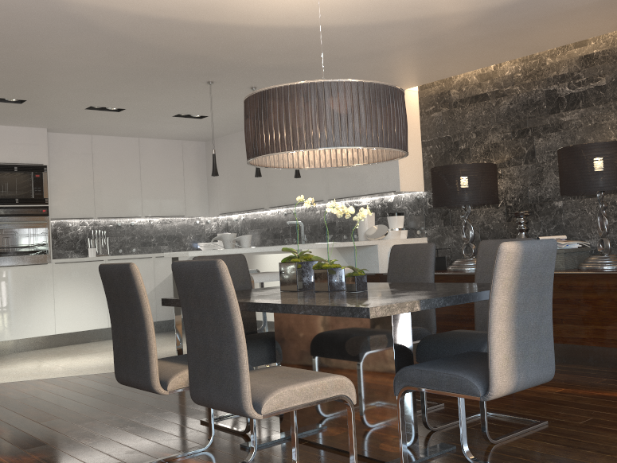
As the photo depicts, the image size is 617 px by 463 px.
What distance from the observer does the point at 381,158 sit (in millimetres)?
3612

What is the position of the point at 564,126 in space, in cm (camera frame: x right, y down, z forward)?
(217, -89, 579)

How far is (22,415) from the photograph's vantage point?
185 inches

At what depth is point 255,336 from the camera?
4031mm

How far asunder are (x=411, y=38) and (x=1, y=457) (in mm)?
3807

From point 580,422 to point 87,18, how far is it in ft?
12.3

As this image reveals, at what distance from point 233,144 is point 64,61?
12.6ft

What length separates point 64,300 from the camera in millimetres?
8228

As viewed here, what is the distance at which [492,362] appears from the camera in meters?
2.47

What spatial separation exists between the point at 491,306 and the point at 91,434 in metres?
2.61

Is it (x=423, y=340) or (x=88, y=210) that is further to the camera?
(x=88, y=210)

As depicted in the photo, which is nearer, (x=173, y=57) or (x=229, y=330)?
(x=229, y=330)

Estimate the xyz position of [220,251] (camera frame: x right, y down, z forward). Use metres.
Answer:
(-0.68, 0.16, 5.56)

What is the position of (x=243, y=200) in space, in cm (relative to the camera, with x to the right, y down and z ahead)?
(-83, -41, 905)

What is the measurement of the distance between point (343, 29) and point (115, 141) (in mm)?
4843

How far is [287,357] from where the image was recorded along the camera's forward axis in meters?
3.67

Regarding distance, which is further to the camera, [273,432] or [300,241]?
[300,241]

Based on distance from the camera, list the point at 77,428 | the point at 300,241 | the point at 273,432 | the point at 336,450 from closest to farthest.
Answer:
1. the point at 336,450
2. the point at 273,432
3. the point at 77,428
4. the point at 300,241

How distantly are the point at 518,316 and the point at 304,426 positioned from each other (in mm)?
1460

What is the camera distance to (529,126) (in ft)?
19.9

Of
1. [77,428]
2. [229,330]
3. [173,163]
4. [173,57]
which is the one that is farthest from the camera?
[173,163]

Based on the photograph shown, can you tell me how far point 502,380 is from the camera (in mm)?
2484

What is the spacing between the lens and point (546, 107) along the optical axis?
19.4ft
